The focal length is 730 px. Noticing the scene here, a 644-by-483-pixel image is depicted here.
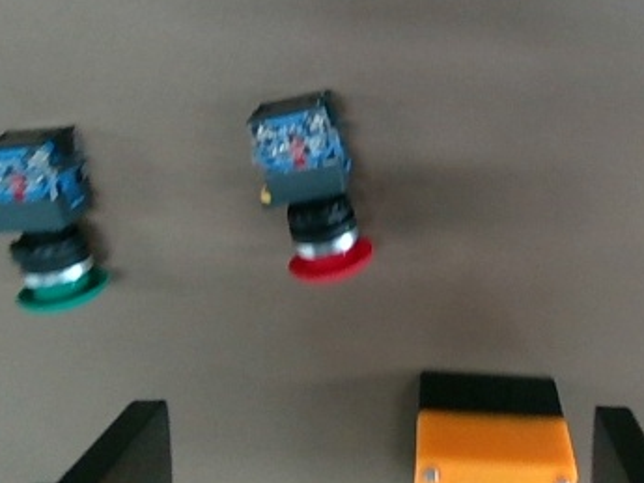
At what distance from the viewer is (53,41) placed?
1.057ft

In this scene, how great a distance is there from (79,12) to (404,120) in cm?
14.5

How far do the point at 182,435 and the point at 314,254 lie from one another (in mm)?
157

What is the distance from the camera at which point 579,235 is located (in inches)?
12.98

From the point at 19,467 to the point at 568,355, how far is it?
1.008ft

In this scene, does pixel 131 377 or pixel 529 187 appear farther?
pixel 131 377

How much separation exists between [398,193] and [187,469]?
20.5 centimetres

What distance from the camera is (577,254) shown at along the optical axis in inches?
13.15

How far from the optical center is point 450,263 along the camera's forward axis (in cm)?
34.6

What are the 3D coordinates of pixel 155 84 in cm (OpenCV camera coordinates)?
(-7.2, -6.9, 32.5)

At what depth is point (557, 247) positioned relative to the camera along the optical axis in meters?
0.33

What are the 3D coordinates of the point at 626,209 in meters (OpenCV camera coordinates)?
(0.141, -0.014, 0.320)

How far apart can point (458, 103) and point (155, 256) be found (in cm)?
16.3

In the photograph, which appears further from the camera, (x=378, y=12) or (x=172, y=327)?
(x=172, y=327)

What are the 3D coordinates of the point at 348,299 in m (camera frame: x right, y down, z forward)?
(0.014, 0.028, 0.363)

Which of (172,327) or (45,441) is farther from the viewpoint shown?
(45,441)

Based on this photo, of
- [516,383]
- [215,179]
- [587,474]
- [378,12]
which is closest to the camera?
[378,12]

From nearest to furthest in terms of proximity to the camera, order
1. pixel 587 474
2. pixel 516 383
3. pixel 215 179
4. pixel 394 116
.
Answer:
1. pixel 394 116
2. pixel 215 179
3. pixel 516 383
4. pixel 587 474

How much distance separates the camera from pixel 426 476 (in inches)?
12.84

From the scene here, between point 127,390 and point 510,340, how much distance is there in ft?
0.66

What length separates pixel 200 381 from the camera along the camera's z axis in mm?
398

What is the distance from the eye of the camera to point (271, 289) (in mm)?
367

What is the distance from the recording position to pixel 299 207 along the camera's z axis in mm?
316
